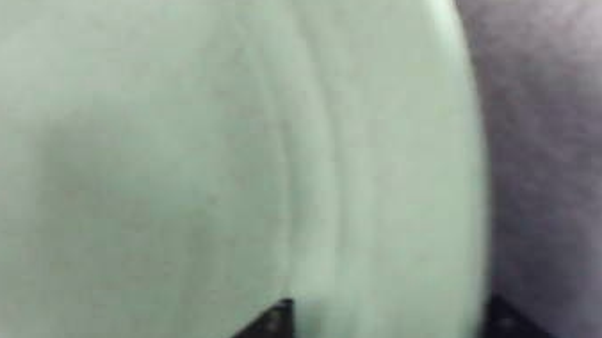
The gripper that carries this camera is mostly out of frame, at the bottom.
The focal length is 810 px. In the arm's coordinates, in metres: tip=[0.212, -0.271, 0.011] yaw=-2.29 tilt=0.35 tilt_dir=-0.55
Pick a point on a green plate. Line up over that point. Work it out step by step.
Green plate: pixel (141, 77)
Spot straight below the gripper: (390, 326)
Offset right in the picture ≈ -0.040 m
Offset up in the picture ≈ 0.042 m
Picture right, in the arm's axes = (cos(yaw), sin(yaw)) = (cos(-2.29), sin(-2.29)) = (-0.659, -0.752)
Picture up, in the arm's axes = (-sin(yaw), cos(yaw)) = (0.752, -0.659)
Move = offset right * picture right + offset up * picture up = -0.040 * (-0.659, -0.752) + 0.042 * (0.752, -0.659) = (0.058, 0.002) m
Target = tip + move = (0.212, -0.271) + (0.058, 0.002) = (0.270, -0.269) m
Distance to move = sqrt(0.058^2 + 0.002^2) = 0.058 m
Lined up already (within 0.02 m)? 0.058 >= 0.02, so no
